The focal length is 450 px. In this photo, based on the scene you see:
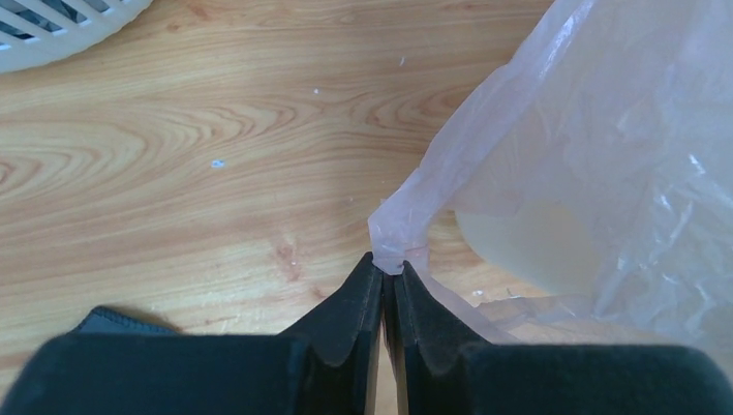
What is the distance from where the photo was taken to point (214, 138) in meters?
0.306

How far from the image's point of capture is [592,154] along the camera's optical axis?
265 millimetres

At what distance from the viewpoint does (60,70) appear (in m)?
0.299

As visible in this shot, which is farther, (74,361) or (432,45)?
(432,45)

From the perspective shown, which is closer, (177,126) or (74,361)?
(74,361)

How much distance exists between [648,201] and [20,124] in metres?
0.402

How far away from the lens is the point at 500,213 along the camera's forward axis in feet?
0.952

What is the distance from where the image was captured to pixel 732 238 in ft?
0.830

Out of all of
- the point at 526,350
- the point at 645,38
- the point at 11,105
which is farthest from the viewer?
the point at 11,105

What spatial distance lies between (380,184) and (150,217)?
157mm

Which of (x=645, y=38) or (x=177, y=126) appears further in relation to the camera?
(x=177, y=126)

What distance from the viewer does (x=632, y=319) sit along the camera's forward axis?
0.274m

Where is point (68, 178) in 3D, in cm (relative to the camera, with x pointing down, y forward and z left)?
(-1.9, 30.0, 19.5)

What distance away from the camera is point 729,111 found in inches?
10.00

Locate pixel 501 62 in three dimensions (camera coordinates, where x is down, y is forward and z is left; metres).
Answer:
(-0.105, 0.320, -0.099)

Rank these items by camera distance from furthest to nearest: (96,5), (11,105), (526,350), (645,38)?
(11,105)
(645,38)
(96,5)
(526,350)

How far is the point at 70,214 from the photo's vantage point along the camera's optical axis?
0.985 ft

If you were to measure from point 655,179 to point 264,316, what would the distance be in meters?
0.267

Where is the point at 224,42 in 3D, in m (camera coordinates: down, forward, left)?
(-0.111, 0.306, 0.095)

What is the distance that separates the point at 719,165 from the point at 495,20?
6.84 inches

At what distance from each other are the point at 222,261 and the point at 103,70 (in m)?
0.147

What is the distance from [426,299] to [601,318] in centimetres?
23.2

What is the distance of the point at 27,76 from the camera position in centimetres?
29.7
